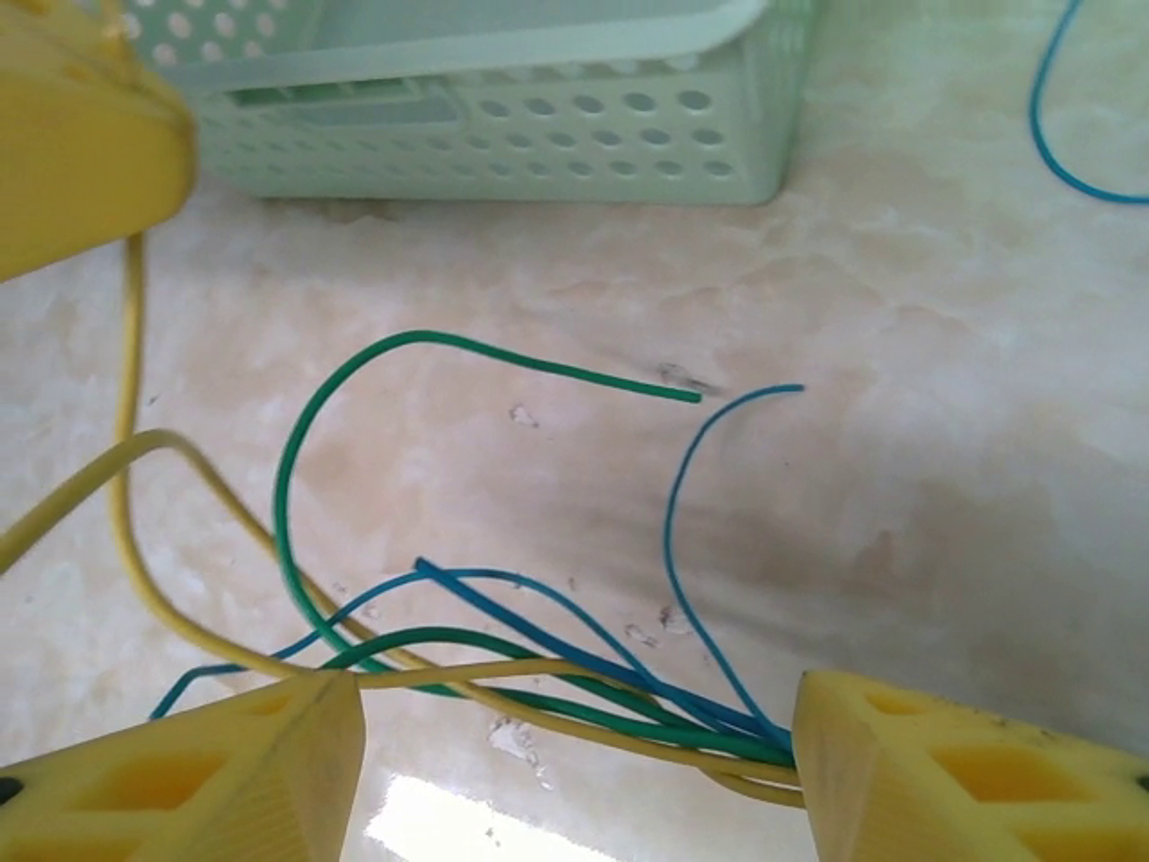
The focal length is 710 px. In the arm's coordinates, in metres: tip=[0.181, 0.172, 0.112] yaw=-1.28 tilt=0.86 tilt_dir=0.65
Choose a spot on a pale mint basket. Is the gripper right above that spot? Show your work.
Pale mint basket: at (539, 153)
Where the gripper would land: (727, 693)
Gap right in the picture ≈ -0.039 m
Gap up in the picture ≈ 0.158 m
Picture right, in the arm's axes = (cos(yaw), sin(yaw)) = (cos(-1.28), sin(-1.28)) = (0.287, -0.958)
Picture up, in the arm's axes = (-sin(yaw), cos(yaw)) = (0.958, 0.287)
Move = gap right × picture right + gap up × picture up = -0.039 × (0.287, -0.958) + 0.158 × (0.958, 0.287) = (0.140, 0.083) m
New position = tip + move = (0.181, 0.172) + (0.140, 0.083) = (0.321, 0.255) m
Length of the move = √(0.140² + 0.083²) = 0.163 m
Lined up (within 0.02 m)? 0.163 ≥ 0.02, so no
